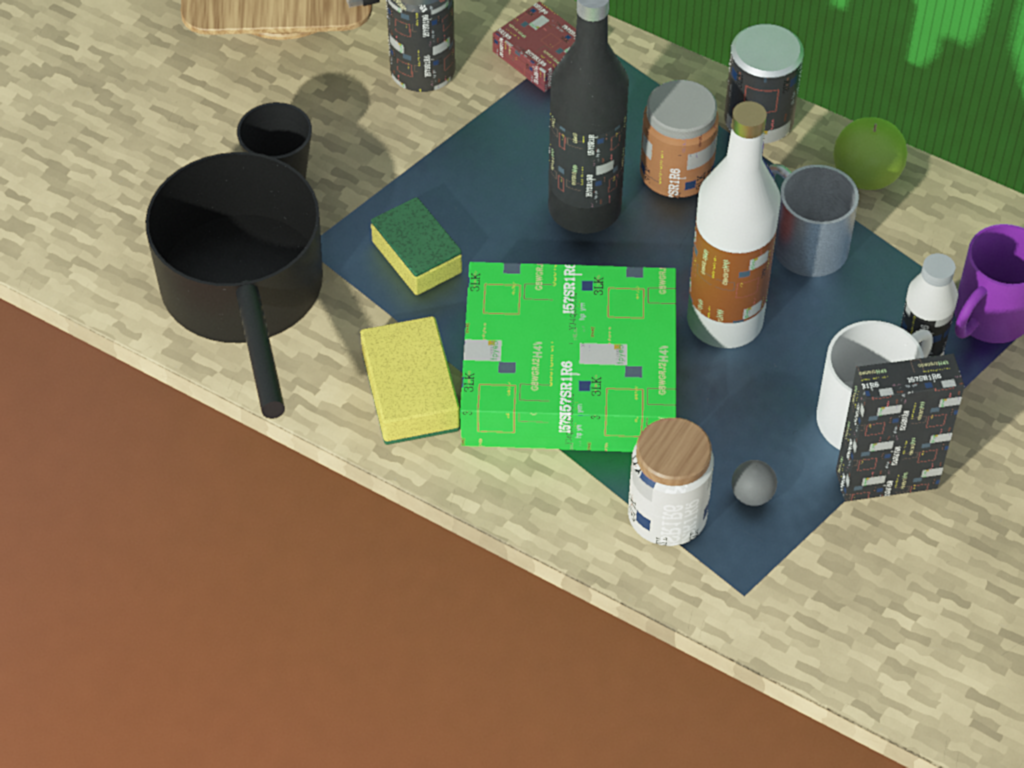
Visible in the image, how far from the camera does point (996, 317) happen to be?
235.7 cm

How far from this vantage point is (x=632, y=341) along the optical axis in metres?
2.32

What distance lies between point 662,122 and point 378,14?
0.40 m

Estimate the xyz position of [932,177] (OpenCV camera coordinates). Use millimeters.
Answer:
(438, -215, 2516)

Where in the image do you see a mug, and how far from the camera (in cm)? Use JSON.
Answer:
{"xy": [992, 286], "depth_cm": 232.4}

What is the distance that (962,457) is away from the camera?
2.31 metres

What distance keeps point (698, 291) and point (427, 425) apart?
0.29 metres

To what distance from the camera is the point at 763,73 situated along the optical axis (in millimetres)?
2454

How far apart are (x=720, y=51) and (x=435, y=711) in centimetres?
94.0

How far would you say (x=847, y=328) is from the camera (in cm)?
228.1

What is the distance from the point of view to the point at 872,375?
2.16 m

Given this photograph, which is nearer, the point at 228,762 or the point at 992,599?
the point at 992,599

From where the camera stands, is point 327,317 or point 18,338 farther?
point 18,338

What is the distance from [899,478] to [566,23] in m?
0.66

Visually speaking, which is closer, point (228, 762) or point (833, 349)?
point (833, 349)

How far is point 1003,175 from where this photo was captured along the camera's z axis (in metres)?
2.83

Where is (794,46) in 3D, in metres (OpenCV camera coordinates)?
(0.289, -0.345, 2.473)

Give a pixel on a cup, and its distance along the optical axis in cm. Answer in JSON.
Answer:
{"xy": [277, 133], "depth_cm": 250.0}

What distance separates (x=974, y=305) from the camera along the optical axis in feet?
7.62
